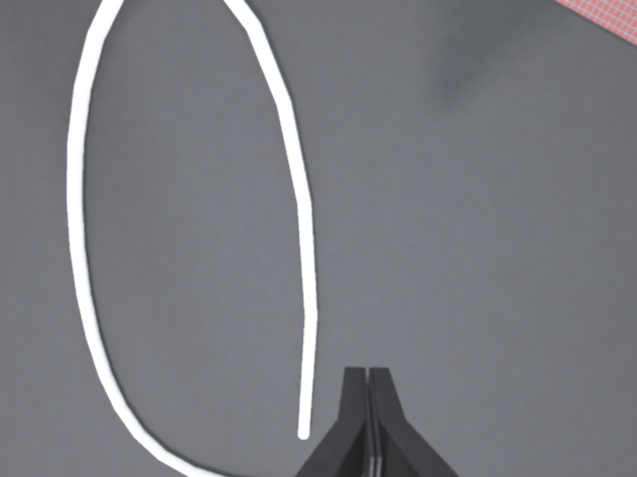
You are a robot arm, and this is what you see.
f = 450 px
* **tool tip to point x=15, y=196 along axis (inches):** 4.4
* **point x=212, y=128 distance from lens (inches):** 8.0
* **vertical error from the gripper axis to point x=15, y=196, wrist view (inches; use signs: + is up):** 1.0
* **point x=15, y=196 lateral side relative to the gripper:** left
